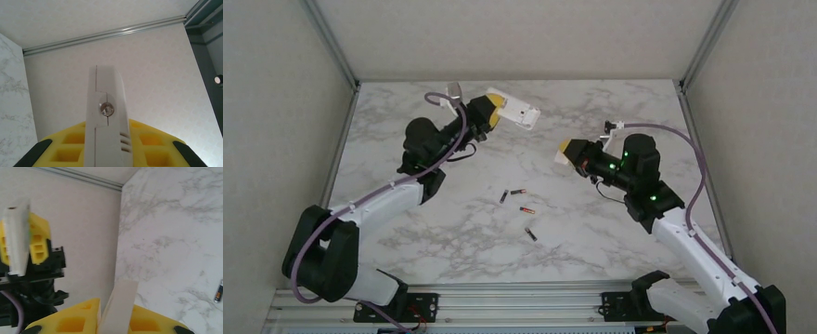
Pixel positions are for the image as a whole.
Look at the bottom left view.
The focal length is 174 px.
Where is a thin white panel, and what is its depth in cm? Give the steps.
Pixel: (119, 308)
Edges: (104, 310), (131, 315)
Size in the image = √((131 - 104)² + (315 - 310)²) = 27 px
Actual size ≈ 1.1 cm
Depth = focal length · actual size / size in the image = 174 · 1.1 / 27 = 7.1 cm
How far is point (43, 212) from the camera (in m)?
0.771
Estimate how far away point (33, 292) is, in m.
0.260
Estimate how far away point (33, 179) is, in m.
0.778
